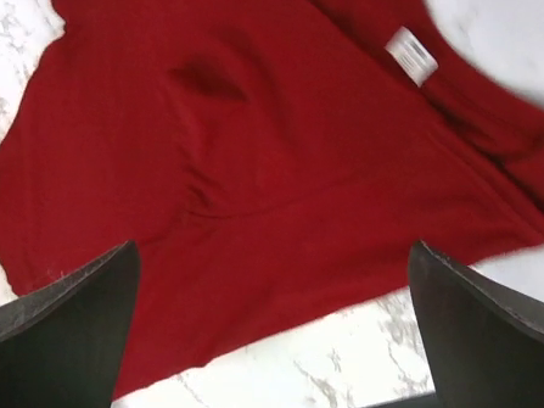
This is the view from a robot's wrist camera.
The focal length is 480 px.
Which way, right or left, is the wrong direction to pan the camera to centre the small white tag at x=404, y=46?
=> left
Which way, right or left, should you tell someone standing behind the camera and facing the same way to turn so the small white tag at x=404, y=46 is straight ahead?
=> right
